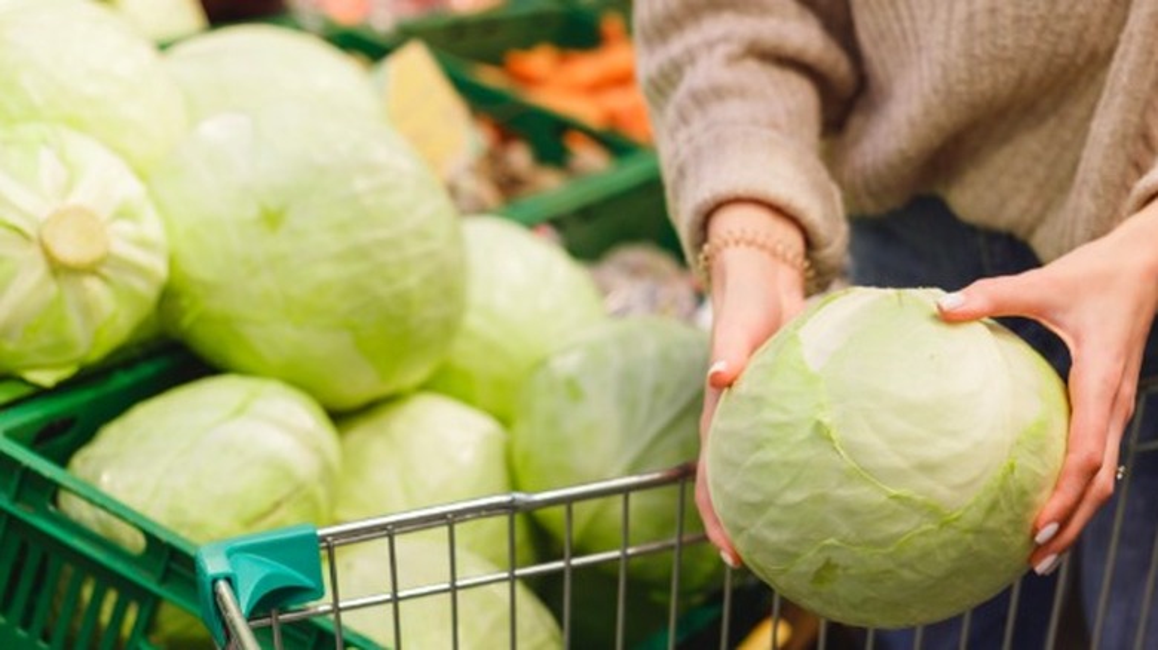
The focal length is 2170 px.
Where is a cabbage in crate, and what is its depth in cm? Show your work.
Pixel: (888, 457)
Edges: (713, 502), (1066, 410)
Size in the image = sqrt((1066 - 713)**2 + (502 - 410)**2) = 365 px
Physical size ~ 18.6 cm
Distance = focal length * physical size / size in the image = 2170 * 18.6 / 365 = 110.6 cm
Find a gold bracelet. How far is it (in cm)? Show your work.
Pixel: (757, 244)
Edges: (704, 244), (806, 255)
Size in the image = sqrt((806 - 704)**2 + (255 - 244)**2) = 103 px
Physical size ~ 6.1 cm
Distance = focal length * physical size / size in the image = 2170 * 6.1 / 103 = 128.5 cm
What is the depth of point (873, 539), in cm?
110.4
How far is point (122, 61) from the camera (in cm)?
144.0
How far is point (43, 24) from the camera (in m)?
1.421
